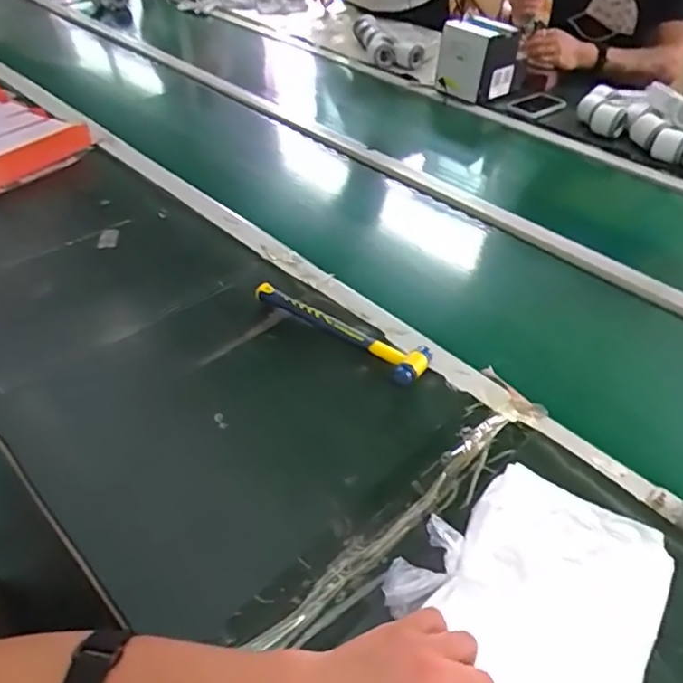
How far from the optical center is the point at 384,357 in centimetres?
68.5

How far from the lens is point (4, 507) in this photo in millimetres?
1357

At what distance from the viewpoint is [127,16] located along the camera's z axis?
1805 mm

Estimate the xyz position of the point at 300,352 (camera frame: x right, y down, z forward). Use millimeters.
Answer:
(-51, 14, 726)

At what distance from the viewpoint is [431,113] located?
1.397m

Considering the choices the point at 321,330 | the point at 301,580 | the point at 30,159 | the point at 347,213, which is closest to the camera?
the point at 301,580

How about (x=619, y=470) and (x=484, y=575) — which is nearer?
(x=484, y=575)

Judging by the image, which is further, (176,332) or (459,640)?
(176,332)

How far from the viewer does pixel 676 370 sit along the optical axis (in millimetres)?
802

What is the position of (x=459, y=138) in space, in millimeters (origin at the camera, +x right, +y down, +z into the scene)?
(294, -505, 1429)

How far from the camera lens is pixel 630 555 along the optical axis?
45.9cm

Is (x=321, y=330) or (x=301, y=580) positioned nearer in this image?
(x=301, y=580)

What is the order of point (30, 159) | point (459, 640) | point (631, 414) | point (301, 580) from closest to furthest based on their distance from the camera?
point (459, 640) < point (301, 580) < point (631, 414) < point (30, 159)

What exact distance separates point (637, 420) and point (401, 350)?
1.275 feet

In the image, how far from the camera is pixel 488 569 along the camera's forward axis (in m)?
0.455

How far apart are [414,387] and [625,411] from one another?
0.377 metres

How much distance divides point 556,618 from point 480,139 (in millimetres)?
1205

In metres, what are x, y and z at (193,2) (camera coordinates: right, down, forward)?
(-0.465, -1.067, 1.811)

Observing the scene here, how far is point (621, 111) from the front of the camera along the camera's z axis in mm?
1169

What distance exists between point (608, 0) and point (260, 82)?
1.478 m

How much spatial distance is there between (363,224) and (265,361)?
1149 millimetres

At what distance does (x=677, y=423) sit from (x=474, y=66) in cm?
87.4

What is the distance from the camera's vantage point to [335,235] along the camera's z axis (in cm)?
191.3
